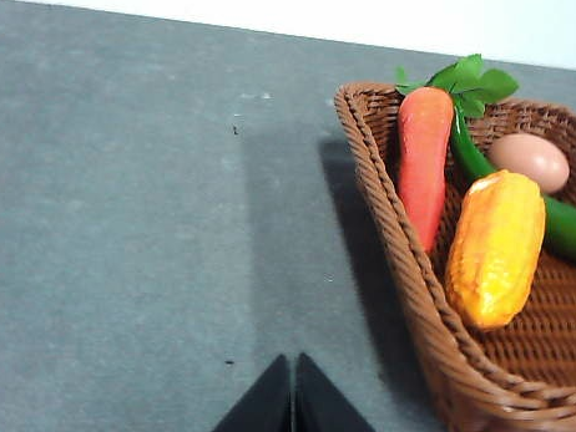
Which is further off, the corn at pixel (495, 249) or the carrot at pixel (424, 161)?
I'd go with the carrot.
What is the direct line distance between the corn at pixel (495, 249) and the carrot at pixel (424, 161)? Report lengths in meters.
My estimate is 0.101 m.
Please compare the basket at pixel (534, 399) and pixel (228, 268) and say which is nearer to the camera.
The basket at pixel (534, 399).
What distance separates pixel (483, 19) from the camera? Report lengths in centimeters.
73.0 cm.
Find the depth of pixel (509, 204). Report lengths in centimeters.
I'd say 31.6 cm.
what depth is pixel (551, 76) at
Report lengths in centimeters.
Roughly 73.4 cm.
